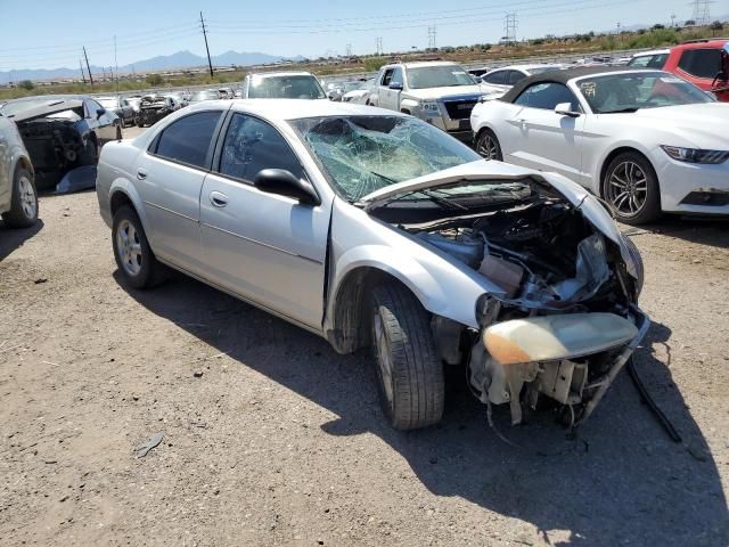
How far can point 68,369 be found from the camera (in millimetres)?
4195

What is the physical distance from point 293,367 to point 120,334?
5.04ft

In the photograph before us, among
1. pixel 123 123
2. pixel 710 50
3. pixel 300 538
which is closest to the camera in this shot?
pixel 300 538

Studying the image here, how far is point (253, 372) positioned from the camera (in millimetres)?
4031

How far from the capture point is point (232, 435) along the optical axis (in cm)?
336

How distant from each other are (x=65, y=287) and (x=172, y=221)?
185 centimetres

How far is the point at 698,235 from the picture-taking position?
20.5 ft

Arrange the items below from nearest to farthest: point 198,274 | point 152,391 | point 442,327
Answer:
point 442,327
point 152,391
point 198,274

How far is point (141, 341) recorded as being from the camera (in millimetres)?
4574

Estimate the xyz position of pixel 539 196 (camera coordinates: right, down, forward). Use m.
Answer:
(1.06, -0.46, 3.78)

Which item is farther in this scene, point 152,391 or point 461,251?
point 152,391

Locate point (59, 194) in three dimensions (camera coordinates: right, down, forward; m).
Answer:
(-5.27, -1.37, 10.82)

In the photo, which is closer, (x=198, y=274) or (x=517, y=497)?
(x=517, y=497)

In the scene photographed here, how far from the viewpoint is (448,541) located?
2553mm

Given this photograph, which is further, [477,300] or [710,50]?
[710,50]

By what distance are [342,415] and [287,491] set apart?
67 centimetres

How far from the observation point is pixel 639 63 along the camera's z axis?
12641 mm

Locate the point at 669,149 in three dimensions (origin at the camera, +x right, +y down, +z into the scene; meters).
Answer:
(3.00, -1.22, 6.15)

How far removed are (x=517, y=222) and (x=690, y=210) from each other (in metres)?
3.32

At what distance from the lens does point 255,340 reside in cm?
447

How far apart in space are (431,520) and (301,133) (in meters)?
2.42

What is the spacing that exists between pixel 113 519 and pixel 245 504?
583mm

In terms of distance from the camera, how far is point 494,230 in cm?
354
